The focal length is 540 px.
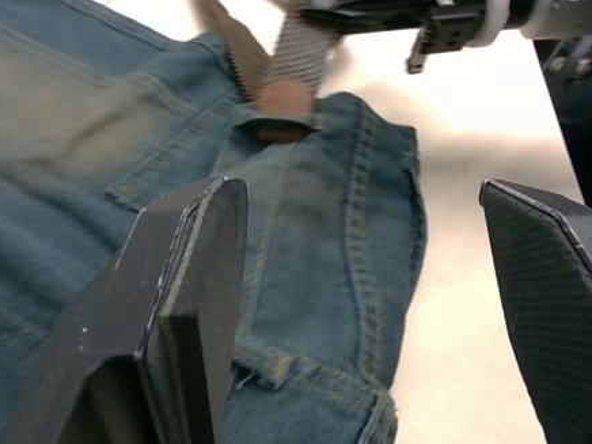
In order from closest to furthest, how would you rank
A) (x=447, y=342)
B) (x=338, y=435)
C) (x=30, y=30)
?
(x=338, y=435) < (x=447, y=342) < (x=30, y=30)

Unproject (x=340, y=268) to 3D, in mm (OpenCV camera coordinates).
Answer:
(21, 21, 248)

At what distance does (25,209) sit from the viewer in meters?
0.23

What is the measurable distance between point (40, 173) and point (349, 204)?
0.15 metres

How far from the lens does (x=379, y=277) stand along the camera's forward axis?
25.1 centimetres

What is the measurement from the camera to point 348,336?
22.4 centimetres

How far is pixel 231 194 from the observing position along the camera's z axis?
82 mm

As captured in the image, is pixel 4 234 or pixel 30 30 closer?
pixel 4 234

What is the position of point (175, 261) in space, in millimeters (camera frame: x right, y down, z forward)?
(-14, 5, 65)

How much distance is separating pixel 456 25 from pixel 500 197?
0.771 feet

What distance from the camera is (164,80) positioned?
0.33 m

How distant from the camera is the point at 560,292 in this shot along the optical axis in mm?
68

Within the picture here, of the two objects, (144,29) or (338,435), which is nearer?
(338,435)

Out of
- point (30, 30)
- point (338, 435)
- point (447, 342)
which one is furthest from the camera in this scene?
point (30, 30)

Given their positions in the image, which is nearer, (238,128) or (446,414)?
(446,414)

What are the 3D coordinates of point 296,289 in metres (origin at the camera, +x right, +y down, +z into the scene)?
(0.000, 0.030, 0.235)

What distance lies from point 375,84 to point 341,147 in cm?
12.8

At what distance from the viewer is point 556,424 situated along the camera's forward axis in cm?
7.1

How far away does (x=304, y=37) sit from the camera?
312 mm

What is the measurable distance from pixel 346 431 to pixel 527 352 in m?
0.12

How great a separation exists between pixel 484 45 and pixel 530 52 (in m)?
0.30

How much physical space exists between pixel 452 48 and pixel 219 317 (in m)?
0.29

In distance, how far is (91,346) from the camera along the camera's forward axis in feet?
0.19
